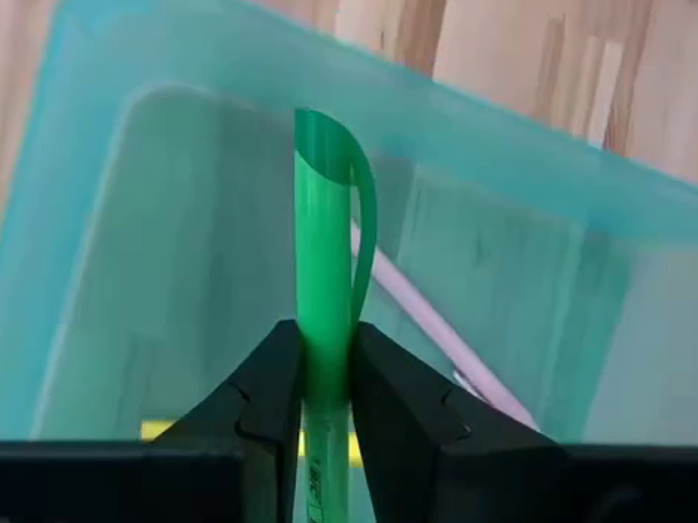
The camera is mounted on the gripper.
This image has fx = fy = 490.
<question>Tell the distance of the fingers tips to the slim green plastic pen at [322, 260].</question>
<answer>About 2.6 cm from the slim green plastic pen at [322, 260].</answer>
